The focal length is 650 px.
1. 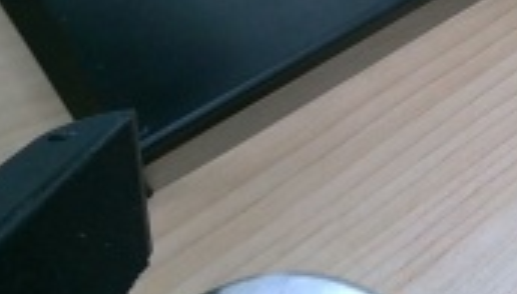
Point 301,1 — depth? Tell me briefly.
The camera's distance to point 301,1 comes out to 289 millimetres.
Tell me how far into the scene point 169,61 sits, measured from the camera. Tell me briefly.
The camera is separated from point 169,61 by 279 millimetres.
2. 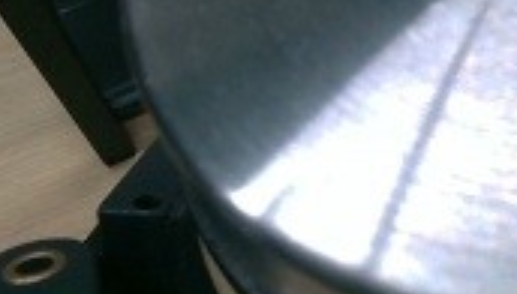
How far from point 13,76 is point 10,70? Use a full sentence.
A straight line from point 10,70 to point 13,76 would be 4 millimetres long.
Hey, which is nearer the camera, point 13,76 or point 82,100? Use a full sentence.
The nearer to the camera, of point 13,76 and point 82,100, is point 82,100.
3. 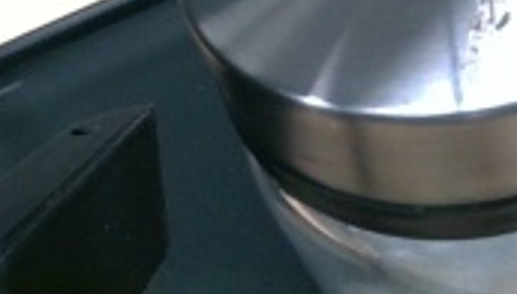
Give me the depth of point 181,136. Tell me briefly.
The photo places point 181,136 at a depth of 228 millimetres.
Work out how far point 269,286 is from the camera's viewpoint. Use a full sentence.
Relative to the camera, point 269,286 sits at a depth of 190 millimetres.
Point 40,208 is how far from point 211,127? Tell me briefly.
The distance separating point 211,127 and point 40,208 is roughly 153 millimetres.
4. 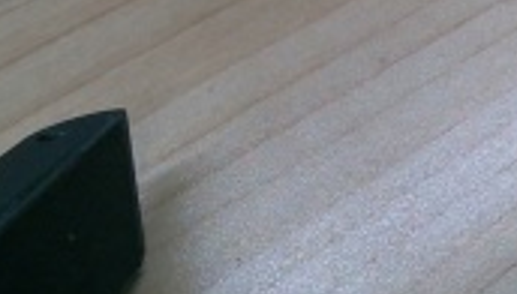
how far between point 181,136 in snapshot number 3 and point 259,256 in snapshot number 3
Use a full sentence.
The estimated distance from point 259,256 in snapshot number 3 to point 181,136 in snapshot number 3 is 54 millimetres.
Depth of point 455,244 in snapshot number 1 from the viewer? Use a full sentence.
Looking through the camera, point 455,244 in snapshot number 1 is about 204 millimetres away.
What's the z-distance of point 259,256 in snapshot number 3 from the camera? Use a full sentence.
Measured from the camera, point 259,256 in snapshot number 3 is 196 millimetres away.
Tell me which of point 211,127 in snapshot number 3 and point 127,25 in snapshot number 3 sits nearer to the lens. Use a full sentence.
Looking at point 211,127 in snapshot number 3 and point 127,25 in snapshot number 3, the camera sits closer to point 211,127 in snapshot number 3.
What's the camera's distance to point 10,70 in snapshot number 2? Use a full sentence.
Relative to the camera, point 10,70 in snapshot number 2 sits at a depth of 271 millimetres.
